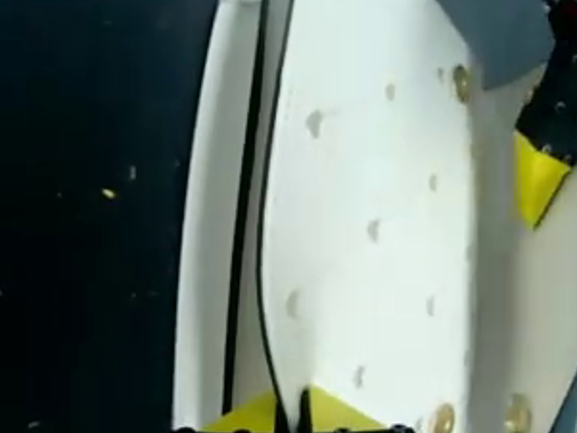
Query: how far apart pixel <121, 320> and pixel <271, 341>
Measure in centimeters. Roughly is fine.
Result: roughly 5 centimeters
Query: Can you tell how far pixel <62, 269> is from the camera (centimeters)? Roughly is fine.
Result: roughly 11 centimeters
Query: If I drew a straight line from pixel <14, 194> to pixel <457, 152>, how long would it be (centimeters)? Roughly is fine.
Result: roughly 17 centimeters
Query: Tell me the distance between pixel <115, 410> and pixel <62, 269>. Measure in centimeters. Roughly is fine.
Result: roughly 5 centimeters
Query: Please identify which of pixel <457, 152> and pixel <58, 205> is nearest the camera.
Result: pixel <58, 205>
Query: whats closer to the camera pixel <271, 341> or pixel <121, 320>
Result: pixel <271, 341>
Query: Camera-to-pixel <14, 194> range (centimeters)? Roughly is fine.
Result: roughly 10 centimeters
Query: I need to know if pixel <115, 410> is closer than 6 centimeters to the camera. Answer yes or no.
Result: no
